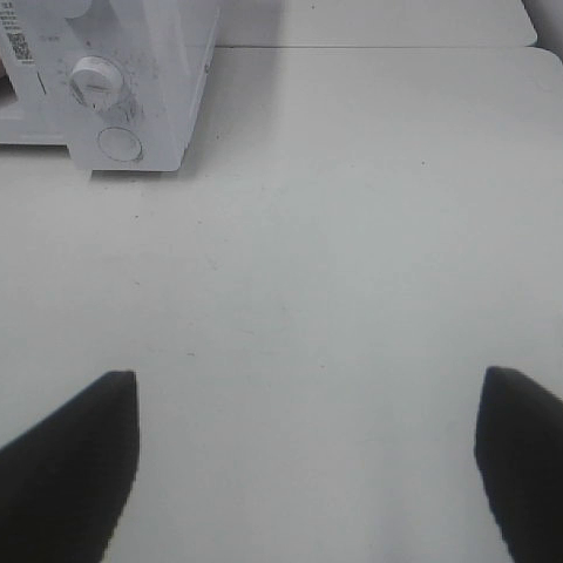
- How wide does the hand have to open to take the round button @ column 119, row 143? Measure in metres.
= 0.03
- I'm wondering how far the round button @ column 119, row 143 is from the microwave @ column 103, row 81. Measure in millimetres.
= 69
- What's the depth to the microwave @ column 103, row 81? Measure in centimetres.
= 43
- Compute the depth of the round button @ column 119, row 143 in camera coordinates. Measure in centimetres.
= 49
